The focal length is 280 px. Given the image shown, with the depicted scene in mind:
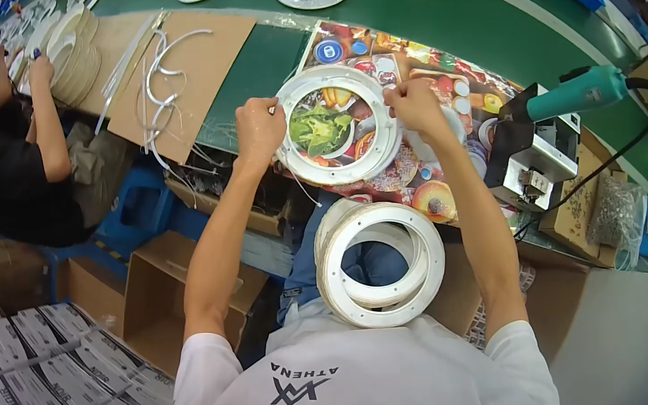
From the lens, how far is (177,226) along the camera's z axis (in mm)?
1071

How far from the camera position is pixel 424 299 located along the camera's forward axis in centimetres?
42.6

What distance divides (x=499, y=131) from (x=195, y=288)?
1.972ft

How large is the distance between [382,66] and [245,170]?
34.1cm

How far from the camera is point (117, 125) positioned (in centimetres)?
49.8

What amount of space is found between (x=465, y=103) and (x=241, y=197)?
1.483 ft

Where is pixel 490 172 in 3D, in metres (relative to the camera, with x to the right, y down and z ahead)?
(0.318, -0.050, 0.451)

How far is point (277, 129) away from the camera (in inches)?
14.53

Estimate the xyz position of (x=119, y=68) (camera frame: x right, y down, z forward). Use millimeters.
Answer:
(-548, -351, 519)

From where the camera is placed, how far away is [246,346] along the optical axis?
2.595 ft

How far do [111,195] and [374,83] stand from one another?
915 mm

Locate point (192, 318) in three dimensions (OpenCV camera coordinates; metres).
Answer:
(-0.176, 0.162, 0.320)

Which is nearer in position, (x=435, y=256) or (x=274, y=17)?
(x=435, y=256)

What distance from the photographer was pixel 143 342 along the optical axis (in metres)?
0.788

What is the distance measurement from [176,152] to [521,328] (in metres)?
0.636

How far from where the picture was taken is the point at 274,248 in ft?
3.711

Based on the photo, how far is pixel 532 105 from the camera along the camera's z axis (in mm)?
262

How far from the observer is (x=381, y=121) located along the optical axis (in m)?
0.467

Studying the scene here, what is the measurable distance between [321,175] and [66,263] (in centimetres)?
177.1
